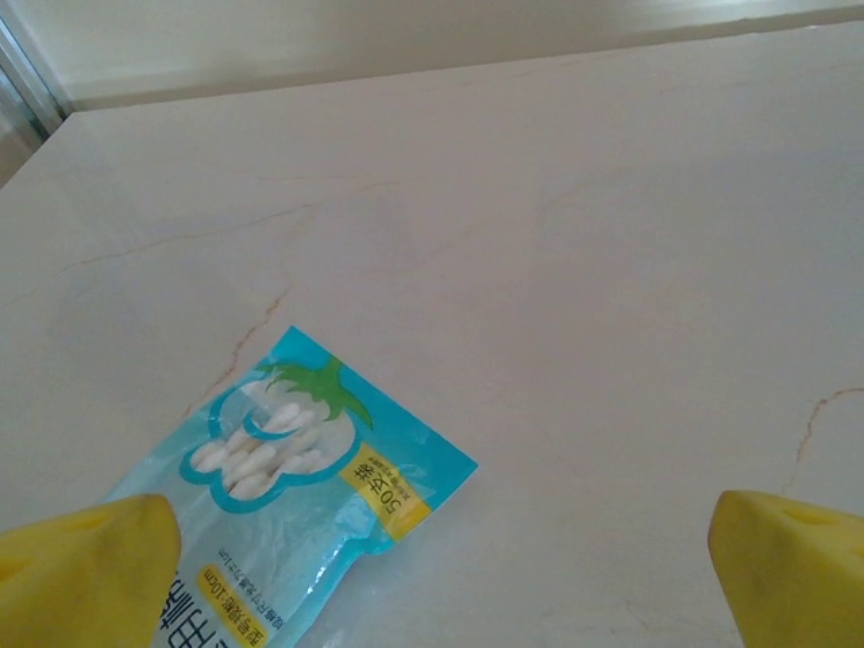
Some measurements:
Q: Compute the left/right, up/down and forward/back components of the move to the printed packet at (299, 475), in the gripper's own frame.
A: 42 mm left, 38 mm down, 54 mm forward
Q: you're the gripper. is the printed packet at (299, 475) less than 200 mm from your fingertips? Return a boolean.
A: true
